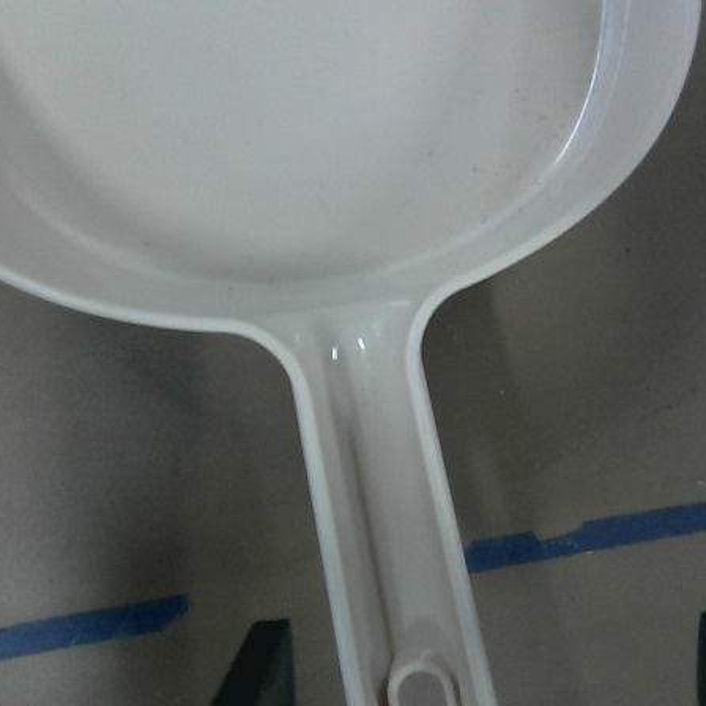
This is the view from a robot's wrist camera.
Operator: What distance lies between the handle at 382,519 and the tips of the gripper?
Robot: My estimate: 1.4 in.
